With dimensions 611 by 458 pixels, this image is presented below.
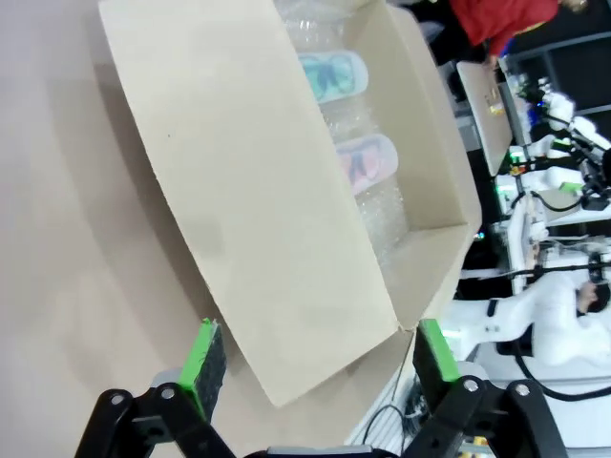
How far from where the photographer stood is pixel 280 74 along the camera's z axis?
0.769 ft

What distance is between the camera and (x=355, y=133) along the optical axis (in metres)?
0.436

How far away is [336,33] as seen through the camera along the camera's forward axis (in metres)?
0.429

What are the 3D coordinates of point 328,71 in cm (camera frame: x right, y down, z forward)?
(2.7, -18.6, 36.5)

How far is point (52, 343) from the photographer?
180mm

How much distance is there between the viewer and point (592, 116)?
10.196 feet

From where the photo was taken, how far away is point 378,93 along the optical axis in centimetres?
46.3

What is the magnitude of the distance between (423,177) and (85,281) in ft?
1.453

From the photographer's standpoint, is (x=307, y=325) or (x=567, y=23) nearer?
(x=307, y=325)

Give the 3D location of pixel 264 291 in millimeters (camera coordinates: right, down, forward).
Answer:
(-28, 40, 240)

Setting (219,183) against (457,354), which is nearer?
(219,183)

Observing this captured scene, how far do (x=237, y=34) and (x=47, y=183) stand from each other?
0.564 feet

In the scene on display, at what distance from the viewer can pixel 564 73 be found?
3116mm

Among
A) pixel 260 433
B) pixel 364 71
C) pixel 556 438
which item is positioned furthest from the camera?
pixel 364 71

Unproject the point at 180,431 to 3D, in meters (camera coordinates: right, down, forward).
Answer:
(-0.033, 0.053, 0.078)

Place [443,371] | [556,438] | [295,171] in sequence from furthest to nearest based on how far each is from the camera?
[295,171], [443,371], [556,438]

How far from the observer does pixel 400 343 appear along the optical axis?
48.2 cm

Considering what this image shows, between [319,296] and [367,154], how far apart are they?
0.247 meters

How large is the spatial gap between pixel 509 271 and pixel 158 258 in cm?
207.9

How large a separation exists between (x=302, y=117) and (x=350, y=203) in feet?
0.245

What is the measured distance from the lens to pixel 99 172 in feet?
0.724

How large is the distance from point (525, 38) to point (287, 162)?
4771mm
